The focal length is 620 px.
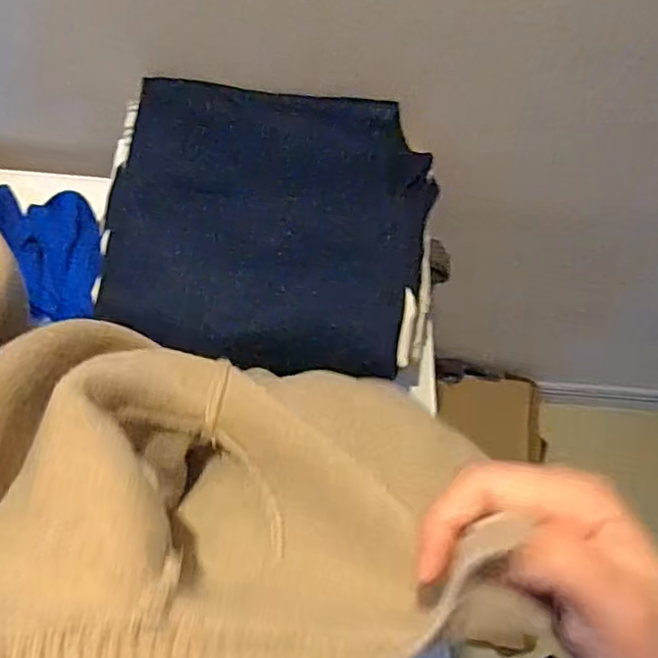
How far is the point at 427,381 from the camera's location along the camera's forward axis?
28.94 inches

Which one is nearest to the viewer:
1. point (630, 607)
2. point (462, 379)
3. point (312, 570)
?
point (630, 607)

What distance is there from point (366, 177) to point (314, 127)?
0.074 meters

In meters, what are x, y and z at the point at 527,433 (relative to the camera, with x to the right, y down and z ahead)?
(0.389, 0.206, 1.300)

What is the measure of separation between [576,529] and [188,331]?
0.405 m

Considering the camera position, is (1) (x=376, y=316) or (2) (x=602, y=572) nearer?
(2) (x=602, y=572)

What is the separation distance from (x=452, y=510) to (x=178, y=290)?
395mm

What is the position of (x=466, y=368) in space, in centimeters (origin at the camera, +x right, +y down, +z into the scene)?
(27.8, 7.8, 132.0)

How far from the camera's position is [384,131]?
61.9 centimetres

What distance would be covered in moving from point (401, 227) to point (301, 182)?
10.7cm

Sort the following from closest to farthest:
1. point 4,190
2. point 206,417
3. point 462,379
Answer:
point 206,417
point 4,190
point 462,379

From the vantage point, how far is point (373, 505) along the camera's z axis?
32.2 centimetres

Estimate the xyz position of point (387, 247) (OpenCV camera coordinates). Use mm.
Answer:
(54, -77, 586)

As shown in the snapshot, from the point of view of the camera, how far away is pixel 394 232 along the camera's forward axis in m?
0.588

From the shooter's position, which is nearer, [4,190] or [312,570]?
[312,570]

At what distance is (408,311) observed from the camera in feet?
1.914

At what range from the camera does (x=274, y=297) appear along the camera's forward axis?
23.04 inches

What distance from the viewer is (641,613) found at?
0.703ft

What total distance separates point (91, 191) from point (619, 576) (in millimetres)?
654

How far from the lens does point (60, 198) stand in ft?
2.115

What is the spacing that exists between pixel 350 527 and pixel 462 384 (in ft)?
3.347

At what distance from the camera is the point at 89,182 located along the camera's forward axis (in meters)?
0.705

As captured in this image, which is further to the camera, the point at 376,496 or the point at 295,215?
the point at 295,215
